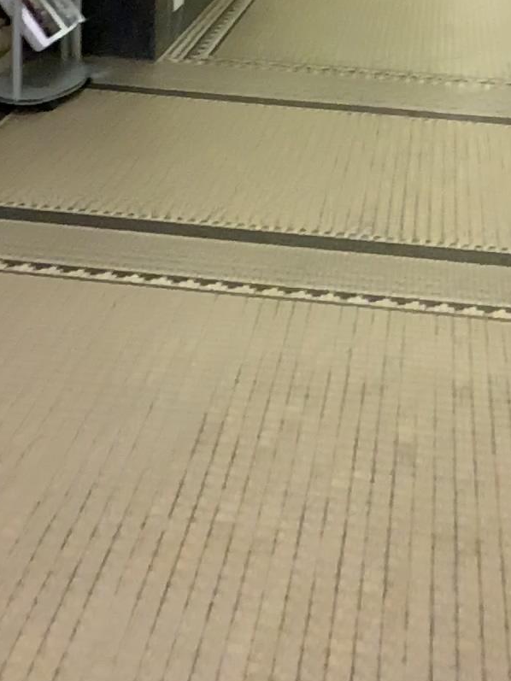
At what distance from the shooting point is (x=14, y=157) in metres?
4.76

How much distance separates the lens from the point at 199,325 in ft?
11.7

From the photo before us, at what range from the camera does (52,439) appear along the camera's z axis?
299 cm

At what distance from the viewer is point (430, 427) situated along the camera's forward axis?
3136 mm

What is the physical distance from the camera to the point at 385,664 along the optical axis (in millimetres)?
2355

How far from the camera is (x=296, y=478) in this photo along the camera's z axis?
2.90m

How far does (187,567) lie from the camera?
258cm

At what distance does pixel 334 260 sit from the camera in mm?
3998

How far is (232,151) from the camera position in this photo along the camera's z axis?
490cm
